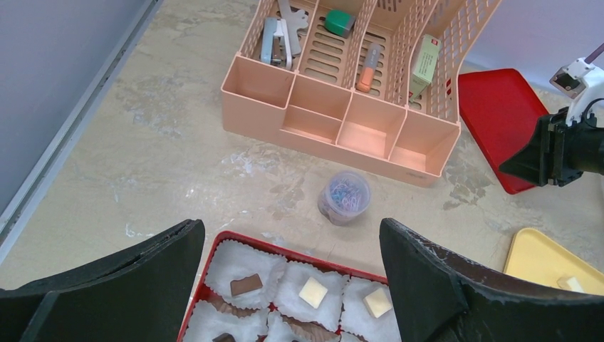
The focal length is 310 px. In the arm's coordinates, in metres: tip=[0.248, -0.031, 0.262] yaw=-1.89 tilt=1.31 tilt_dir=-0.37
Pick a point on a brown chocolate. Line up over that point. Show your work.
Brown chocolate: at (244, 285)
Where the gripper would land: (259, 285)
Offset right in the image ≈ -0.016 m
Offset up in the image ≈ 0.000 m
Image right, in the arm's axes = (cos(yaw), sin(yaw)) = (cos(-1.89), sin(-1.89)) = (-0.314, -0.949)
Image up, in the arm's axes = (-sin(yaw), cos(yaw)) = (0.949, -0.314)
Move = offset right * image right + offset up * image up = -0.016 * (-0.314, -0.949) + 0.000 * (0.949, -0.314) = (0.005, 0.015) m
Goal = tip + move = (0.248, -0.031) + (0.005, 0.015) = (0.253, -0.016) m
Distance to move = sqrt(0.005^2 + 0.015^2) = 0.016 m
Lined up before moving (within 0.02 m)? 0.016 < 0.02, so yes
